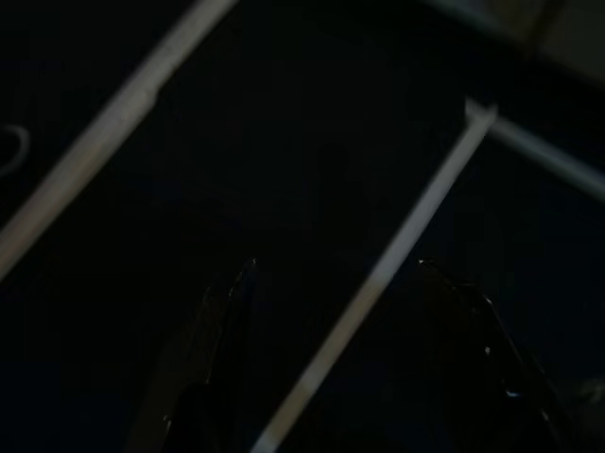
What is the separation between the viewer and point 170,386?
0.213ft

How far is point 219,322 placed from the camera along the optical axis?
0.077m

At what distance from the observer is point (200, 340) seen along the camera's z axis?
0.073 meters

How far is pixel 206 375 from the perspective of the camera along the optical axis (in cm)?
6.7
